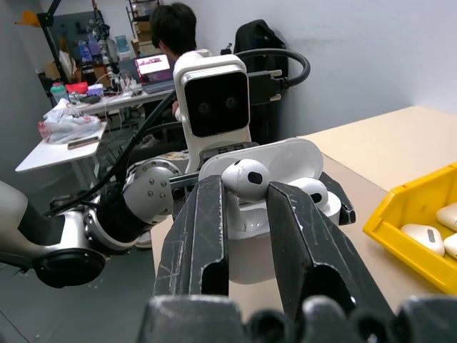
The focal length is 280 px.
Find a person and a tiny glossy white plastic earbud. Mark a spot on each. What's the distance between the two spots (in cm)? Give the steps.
Person: pixel (172, 29), depth ≈ 122.0 cm
Tiny glossy white plastic earbud: pixel (244, 178), depth ≈ 9.6 cm
Difference in the image plane ≈ 65.8 cm
Depth difference = 122.0 - 9.6 = 112.4 cm
Straight-line distance = √(difference in the image plane² + depth difference²) = √(65.8² + 112.4²) = 130.2 cm
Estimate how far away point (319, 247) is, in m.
0.062
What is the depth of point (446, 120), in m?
0.654
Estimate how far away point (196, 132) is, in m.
0.183
